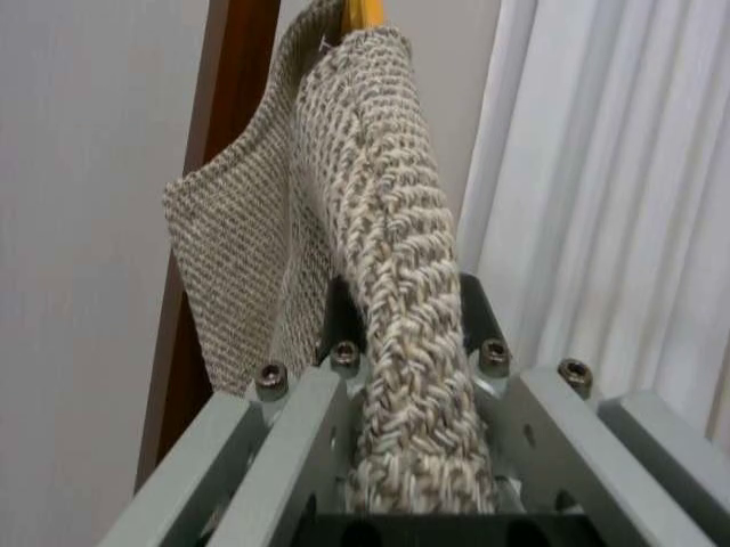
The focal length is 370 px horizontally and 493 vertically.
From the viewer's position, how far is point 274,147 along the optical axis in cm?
17.3

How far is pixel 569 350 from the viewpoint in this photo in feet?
1.342

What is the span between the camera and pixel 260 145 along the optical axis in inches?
6.78
